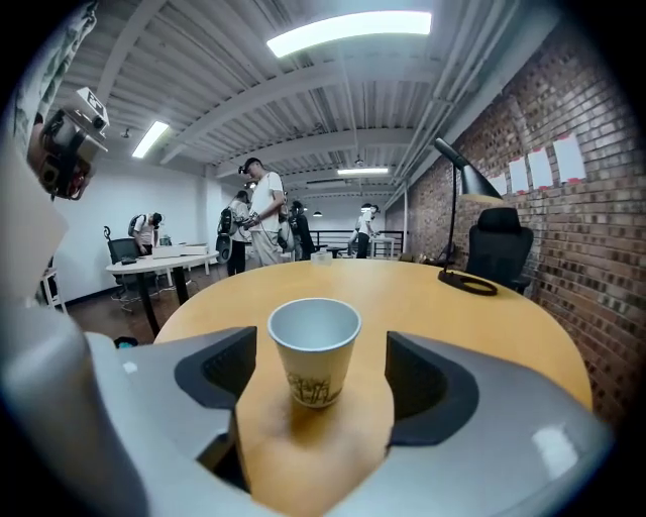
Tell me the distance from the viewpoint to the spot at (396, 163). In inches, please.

141.7 inches

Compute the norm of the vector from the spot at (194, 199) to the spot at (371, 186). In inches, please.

205.0 inches

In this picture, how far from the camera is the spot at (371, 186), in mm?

4571 millimetres

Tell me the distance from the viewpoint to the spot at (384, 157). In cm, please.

335.5 centimetres

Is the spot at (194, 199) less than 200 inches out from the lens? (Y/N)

Y

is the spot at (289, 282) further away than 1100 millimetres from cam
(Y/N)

N

